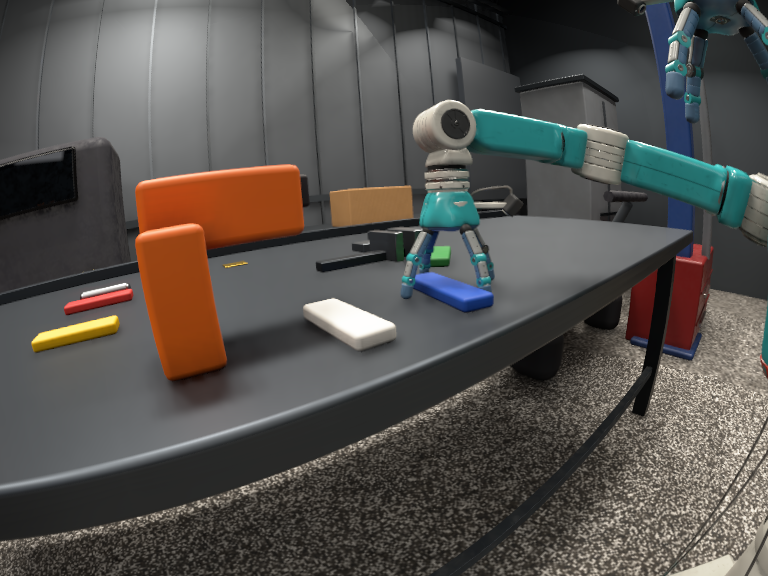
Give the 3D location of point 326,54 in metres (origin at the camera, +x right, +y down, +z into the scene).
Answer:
(-0.559, -2.270, 2.976)

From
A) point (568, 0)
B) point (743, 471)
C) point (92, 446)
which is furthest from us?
point (568, 0)

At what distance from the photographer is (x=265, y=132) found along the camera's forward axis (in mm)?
2810

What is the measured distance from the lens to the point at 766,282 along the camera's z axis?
2302mm

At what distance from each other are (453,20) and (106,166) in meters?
4.33

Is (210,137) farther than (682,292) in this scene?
Yes

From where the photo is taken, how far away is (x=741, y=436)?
3.121 ft

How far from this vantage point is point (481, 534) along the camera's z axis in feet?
3.01

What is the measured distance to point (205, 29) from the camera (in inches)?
90.32

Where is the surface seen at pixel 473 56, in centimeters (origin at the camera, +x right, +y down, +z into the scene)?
(119.2, -308.4, 402.9)

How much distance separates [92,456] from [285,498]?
46.20 inches

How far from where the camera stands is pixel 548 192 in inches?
119.97

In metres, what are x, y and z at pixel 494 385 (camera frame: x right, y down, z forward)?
(0.588, 0.519, 1.814)

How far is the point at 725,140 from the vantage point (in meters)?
2.40

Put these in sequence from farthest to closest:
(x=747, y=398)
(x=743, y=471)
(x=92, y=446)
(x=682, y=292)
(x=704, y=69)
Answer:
(x=704, y=69) > (x=682, y=292) > (x=747, y=398) > (x=743, y=471) > (x=92, y=446)

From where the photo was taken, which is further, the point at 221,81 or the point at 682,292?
the point at 221,81

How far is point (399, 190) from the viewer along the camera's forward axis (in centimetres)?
214.4

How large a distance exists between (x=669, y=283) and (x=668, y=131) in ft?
4.05

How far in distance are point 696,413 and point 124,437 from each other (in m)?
2.04

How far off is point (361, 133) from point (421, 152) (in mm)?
788

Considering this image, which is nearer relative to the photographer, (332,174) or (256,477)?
(256,477)

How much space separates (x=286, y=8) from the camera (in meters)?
2.63

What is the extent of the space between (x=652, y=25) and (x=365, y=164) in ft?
9.22
